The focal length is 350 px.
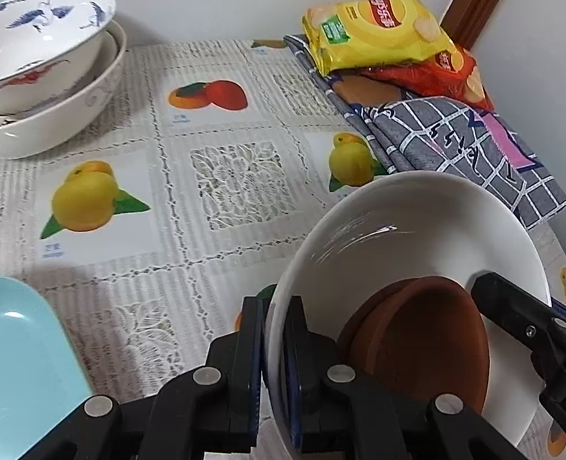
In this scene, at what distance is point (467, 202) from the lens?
0.417ft

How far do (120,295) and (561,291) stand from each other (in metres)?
0.469

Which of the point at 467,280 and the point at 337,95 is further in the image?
the point at 337,95

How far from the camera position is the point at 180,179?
0.274m

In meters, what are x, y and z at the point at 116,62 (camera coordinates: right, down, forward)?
(-0.134, -0.134, 0.235)

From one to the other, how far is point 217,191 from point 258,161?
5.0 cm

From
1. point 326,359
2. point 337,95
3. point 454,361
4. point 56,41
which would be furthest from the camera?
point 337,95

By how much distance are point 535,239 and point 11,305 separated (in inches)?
20.89

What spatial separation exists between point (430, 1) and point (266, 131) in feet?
1.490

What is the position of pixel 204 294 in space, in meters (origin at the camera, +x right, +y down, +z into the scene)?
(-0.054, 0.045, 0.235)

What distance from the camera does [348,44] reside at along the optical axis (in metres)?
0.357

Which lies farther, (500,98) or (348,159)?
(500,98)

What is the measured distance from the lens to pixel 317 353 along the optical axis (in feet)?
0.292

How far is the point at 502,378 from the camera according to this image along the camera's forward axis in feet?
0.409

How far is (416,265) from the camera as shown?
0.145 m

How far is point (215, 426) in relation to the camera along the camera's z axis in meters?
0.067

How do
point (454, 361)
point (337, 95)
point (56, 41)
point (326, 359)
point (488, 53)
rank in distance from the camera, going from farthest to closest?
1. point (488, 53)
2. point (337, 95)
3. point (56, 41)
4. point (454, 361)
5. point (326, 359)

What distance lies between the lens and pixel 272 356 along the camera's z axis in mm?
90

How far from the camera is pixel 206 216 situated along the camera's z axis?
0.871ft

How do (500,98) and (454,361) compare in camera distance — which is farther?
(500,98)

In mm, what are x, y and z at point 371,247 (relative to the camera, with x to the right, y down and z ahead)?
(35, 7, 137)

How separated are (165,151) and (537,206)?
1.419 ft

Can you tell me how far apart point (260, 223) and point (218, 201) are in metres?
0.039
